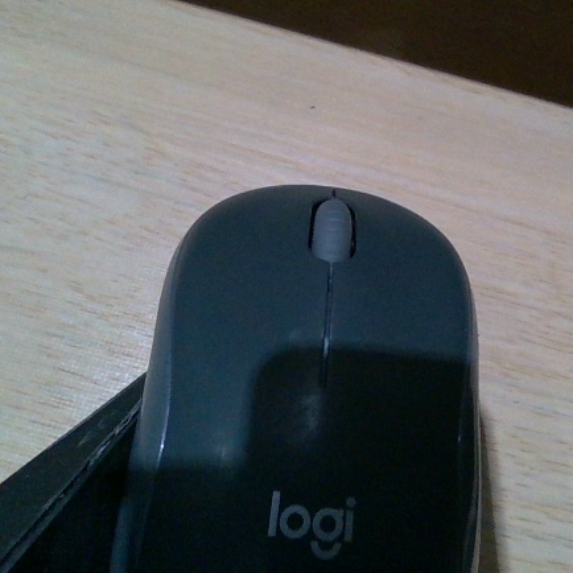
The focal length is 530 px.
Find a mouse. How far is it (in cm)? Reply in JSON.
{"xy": [314, 336], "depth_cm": 7.8}
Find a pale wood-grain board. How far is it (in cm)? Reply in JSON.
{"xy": [58, 203], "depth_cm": 11.8}
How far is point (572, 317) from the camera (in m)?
0.12
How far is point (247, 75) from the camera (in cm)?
14.1
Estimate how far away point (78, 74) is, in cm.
13.4
